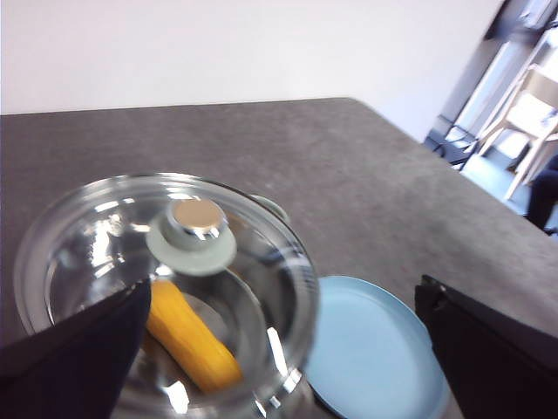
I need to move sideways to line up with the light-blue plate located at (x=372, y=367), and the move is 4.1 inches to the right.
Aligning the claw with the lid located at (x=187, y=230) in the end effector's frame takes 2.9 inches to the left and 1.9 inches down.
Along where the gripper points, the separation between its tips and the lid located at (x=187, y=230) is 6.2 inches.
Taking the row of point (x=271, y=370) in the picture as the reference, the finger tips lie above it.
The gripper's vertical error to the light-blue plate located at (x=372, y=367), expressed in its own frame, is 10.6 inches down.
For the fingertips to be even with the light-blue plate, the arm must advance 10.4 inches.
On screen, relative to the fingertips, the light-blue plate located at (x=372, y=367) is lower.
